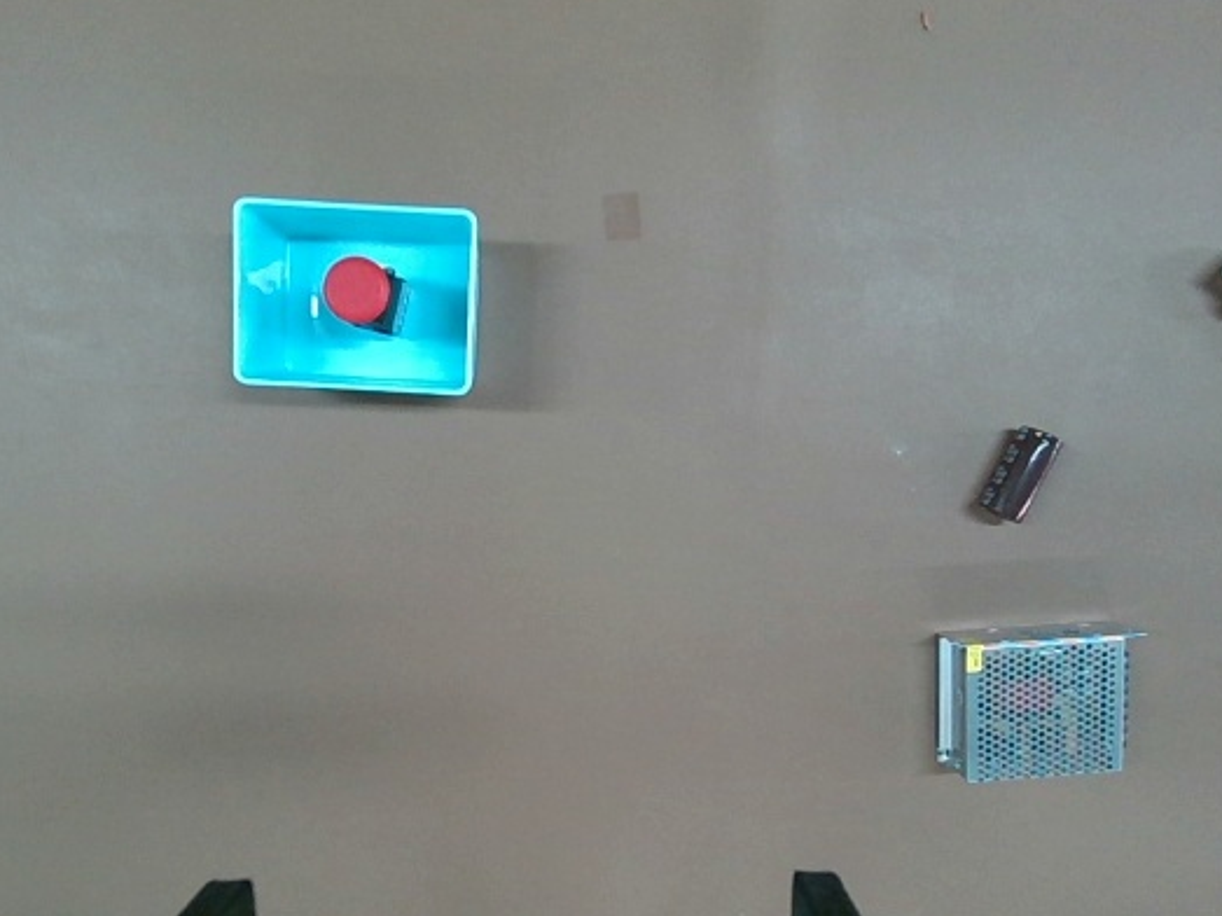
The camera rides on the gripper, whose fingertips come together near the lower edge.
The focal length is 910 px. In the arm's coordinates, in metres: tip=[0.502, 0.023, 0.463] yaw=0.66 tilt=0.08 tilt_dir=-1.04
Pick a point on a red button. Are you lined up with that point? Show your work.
Red button: pixel (358, 288)
Spot straight below the gripper: (578, 533)
Offset right in the image ≈ -0.122 m
Offset up in the image ≈ 0.157 m
Image right, in the arm's axes = (cos(yaw), sin(yaw)) = (cos(0.66), sin(0.66)) = (0.790, 0.613)
Image up, in the arm's axes = (-sin(yaw), cos(yaw)) = (-0.613, 0.790)
Move = offset right * image right + offset up * image up = -0.122 * (0.790, 0.613) + 0.157 * (-0.613, 0.790) = (-0.193, 0.049) m
Target = tip + move = (0.502, 0.023) + (-0.193, 0.049) = (0.309, 0.072) m
Length of the move = sqrt((-0.193)^2 + 0.049^2) = 0.199 m
Lined up (within 0.02 m)? 0.199 >= 0.02, so no
